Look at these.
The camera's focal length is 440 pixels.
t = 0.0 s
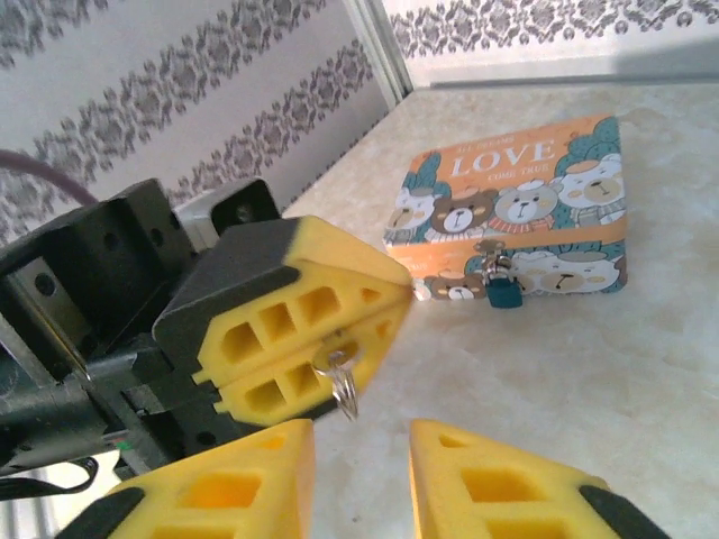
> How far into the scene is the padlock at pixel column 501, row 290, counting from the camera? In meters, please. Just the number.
0.340
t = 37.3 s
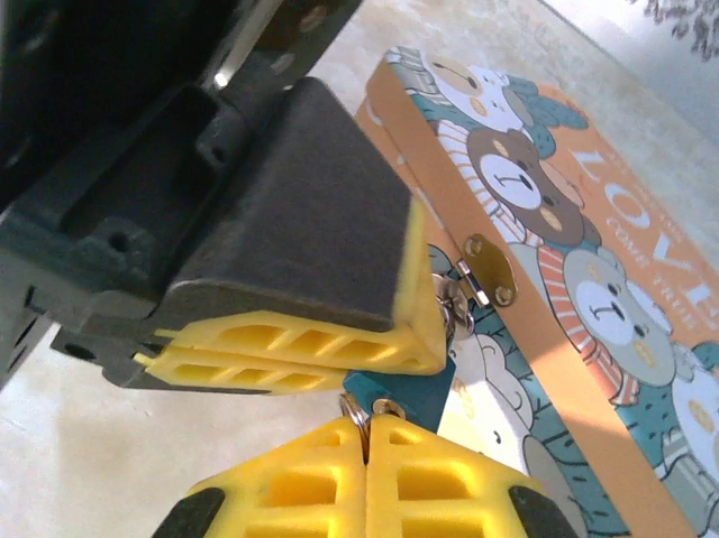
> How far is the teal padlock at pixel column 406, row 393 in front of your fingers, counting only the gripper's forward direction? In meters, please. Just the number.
0.012
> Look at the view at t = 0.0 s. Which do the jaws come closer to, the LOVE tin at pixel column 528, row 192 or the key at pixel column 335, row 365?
key
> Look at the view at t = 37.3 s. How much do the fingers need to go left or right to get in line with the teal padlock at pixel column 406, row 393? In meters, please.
right by 0.010
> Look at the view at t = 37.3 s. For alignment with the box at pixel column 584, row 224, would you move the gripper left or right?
right
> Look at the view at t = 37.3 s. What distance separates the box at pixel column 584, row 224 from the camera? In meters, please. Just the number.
0.152
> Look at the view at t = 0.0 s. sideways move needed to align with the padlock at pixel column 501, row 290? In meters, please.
right by 0.110
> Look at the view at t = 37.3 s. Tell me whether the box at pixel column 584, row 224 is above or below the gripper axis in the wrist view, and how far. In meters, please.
up by 0.022
